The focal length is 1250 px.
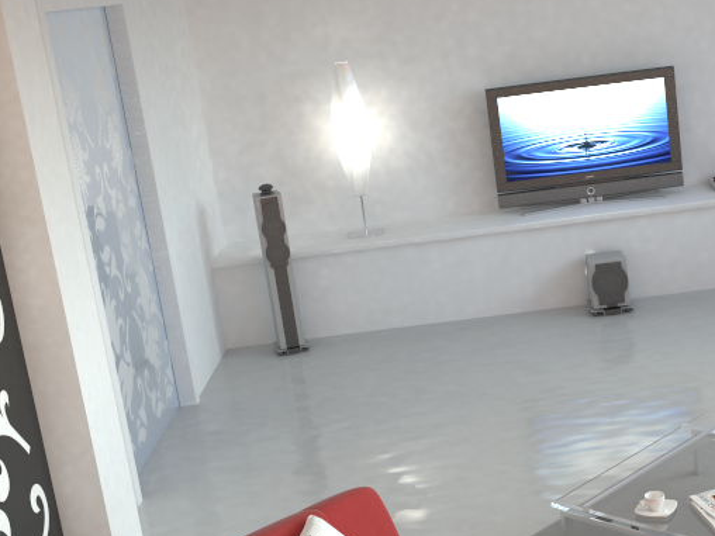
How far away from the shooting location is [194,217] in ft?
28.2

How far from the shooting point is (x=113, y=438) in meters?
5.59

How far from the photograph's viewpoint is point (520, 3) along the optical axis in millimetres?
8943

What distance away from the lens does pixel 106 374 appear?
18.4 ft

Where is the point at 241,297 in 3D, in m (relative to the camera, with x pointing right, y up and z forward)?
(-0.82, -0.21, 8.98)

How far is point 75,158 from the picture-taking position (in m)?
6.51

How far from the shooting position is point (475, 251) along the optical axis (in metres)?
8.78

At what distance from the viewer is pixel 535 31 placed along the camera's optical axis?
898 centimetres

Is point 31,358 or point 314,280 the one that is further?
point 314,280

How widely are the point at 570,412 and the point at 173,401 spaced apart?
2514mm

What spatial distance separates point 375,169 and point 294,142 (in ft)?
2.04

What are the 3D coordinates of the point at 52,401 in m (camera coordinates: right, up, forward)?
(-1.25, -0.55, 5.28)

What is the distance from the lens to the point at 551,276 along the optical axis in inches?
346

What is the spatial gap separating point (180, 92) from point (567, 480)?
4.16 meters

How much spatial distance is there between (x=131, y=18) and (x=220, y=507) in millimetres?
3059

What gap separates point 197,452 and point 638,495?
2942mm

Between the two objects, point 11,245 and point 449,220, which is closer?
point 11,245

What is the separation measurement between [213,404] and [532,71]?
336cm

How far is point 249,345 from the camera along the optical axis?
9060mm

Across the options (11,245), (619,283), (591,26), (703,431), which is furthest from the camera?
(591,26)

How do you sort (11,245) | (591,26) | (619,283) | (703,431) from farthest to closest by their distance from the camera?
(591,26) > (619,283) > (703,431) > (11,245)

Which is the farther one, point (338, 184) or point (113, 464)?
point (338, 184)

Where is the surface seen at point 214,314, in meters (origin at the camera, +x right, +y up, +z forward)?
(-0.99, -0.32, 8.82)
